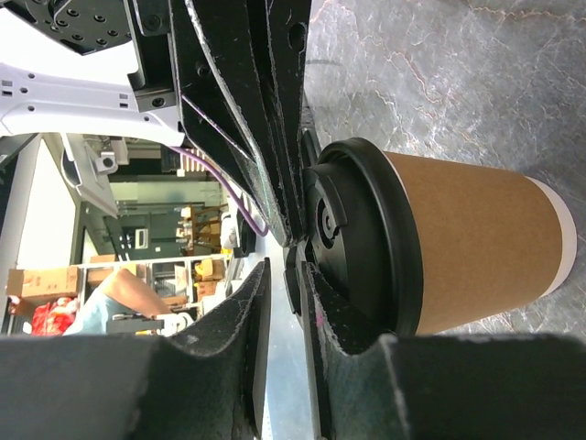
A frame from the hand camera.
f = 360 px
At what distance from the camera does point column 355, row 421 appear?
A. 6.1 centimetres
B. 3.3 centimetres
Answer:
A
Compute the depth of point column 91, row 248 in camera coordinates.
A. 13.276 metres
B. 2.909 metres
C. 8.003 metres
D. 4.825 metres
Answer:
D
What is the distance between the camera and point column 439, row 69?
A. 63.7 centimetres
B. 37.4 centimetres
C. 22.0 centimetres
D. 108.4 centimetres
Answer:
C
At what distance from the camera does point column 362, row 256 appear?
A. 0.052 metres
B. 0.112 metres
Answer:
B
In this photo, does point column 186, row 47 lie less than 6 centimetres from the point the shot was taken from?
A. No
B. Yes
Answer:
A
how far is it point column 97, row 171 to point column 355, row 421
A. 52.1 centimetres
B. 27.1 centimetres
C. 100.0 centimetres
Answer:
C
